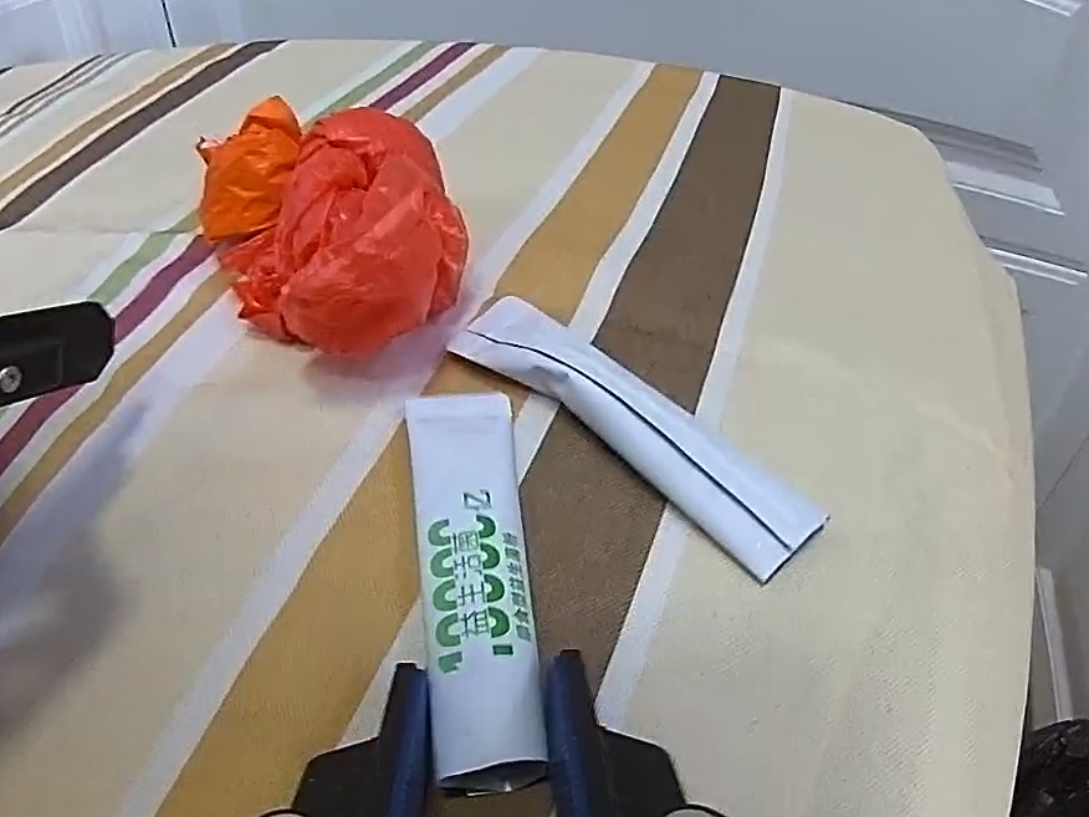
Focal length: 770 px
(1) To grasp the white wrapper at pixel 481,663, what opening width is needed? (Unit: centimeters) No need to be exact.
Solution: 2 centimeters
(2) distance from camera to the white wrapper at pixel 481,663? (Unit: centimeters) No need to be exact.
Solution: 12 centimeters
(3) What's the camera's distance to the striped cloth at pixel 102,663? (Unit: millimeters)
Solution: 136 millimeters
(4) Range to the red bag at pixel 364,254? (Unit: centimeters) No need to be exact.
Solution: 15 centimeters
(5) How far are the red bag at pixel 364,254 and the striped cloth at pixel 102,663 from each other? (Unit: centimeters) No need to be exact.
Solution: 10 centimeters
